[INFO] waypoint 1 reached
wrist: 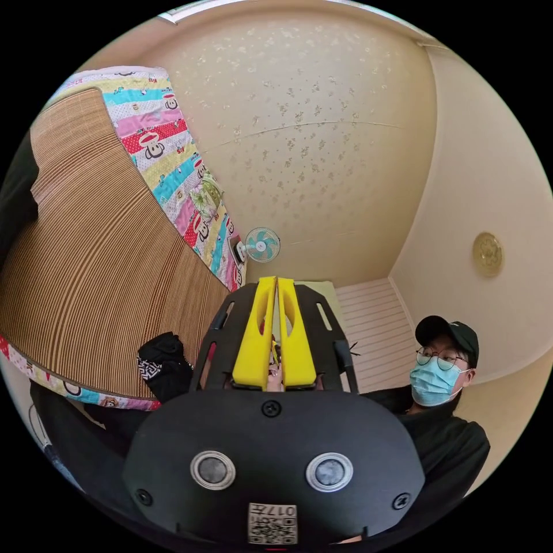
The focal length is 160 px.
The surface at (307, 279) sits 2.49 metres from the camera.
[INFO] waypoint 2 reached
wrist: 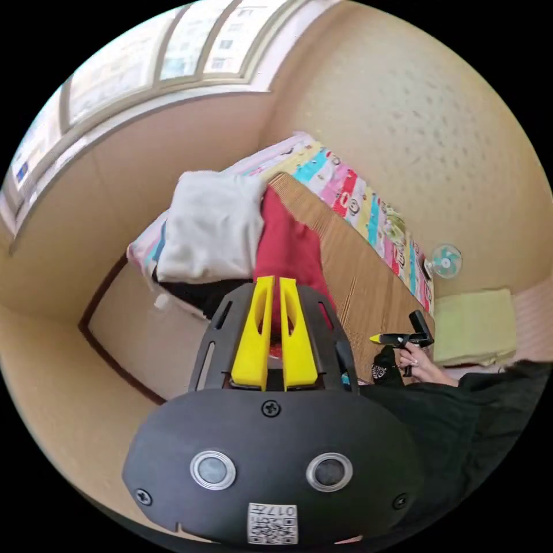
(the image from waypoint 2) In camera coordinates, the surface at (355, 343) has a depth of 0.71 metres.
